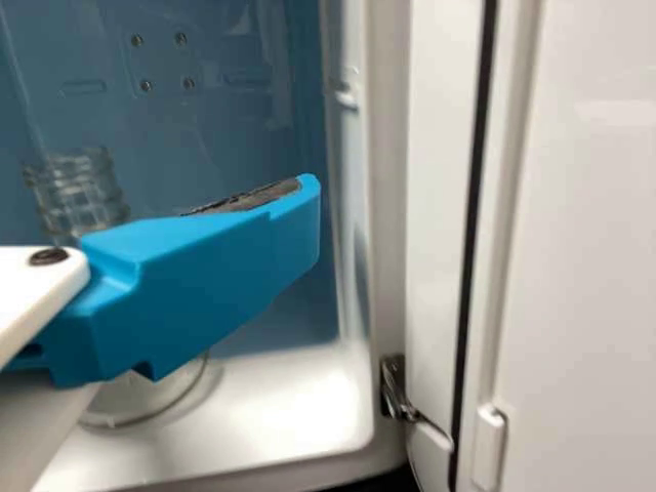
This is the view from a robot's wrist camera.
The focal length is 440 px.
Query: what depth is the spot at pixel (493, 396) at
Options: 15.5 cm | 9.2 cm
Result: 15.5 cm
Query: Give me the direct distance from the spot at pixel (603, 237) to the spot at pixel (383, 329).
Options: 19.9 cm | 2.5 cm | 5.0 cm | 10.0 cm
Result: 10.0 cm
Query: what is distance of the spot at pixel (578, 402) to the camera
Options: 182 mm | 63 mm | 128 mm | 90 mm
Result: 128 mm
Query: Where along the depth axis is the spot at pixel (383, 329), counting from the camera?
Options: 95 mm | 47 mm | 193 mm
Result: 193 mm
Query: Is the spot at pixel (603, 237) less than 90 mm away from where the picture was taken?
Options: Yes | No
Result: No
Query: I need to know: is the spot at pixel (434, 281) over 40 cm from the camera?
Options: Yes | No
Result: No
